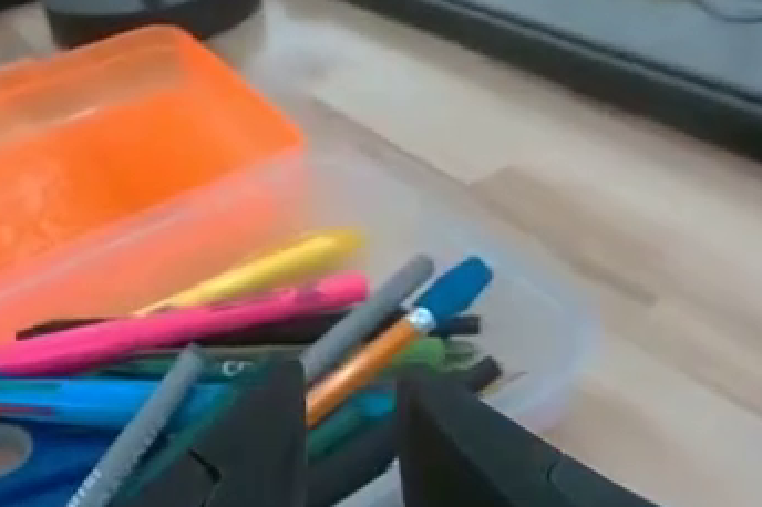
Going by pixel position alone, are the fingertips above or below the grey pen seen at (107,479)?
The fingertips appear above the grey pen seen at (107,479) in the image.
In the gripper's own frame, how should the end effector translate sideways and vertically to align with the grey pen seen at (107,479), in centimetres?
Go 5.4 centimetres left and 5.5 centimetres down.
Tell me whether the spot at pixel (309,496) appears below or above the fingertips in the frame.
In the frame, the spot at pixel (309,496) is below the fingertips.
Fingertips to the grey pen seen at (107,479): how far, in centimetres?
roughly 9.3 centimetres
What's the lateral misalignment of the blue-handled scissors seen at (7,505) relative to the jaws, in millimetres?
Estimate: 83 millimetres left.
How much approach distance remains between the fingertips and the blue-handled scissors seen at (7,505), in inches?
Still 2.3 inches.
